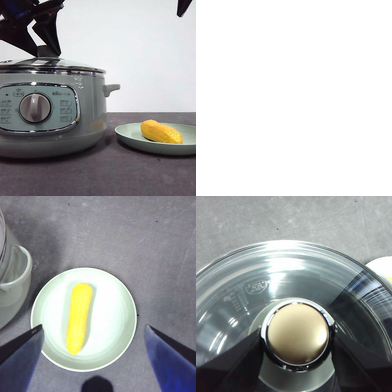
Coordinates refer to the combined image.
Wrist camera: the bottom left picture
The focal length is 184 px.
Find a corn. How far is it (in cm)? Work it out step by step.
Location: (79, 316)
Opposite edges: (71, 354), (84, 283)
Size in the image = sqrt((84 - 71)^2 + (354 - 283)^2) = 72 px
Physical size ≈ 13.5 cm
Distance = focal length * physical size / size in the image = 184 * 13.5 / 72 = 34.5 cm
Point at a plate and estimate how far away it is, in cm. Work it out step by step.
Location: (117, 319)
Opposite edges: (64, 271), (105, 367)
Size in the image = sqrt((105 - 64)^2 + (367 - 271)^2) = 104 px
Physical size ≈ 20.3 cm
Distance = focal length * physical size / size in the image = 184 * 20.3 / 104 = 35.9 cm
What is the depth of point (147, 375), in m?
0.34
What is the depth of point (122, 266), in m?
0.42
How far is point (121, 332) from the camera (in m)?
0.36
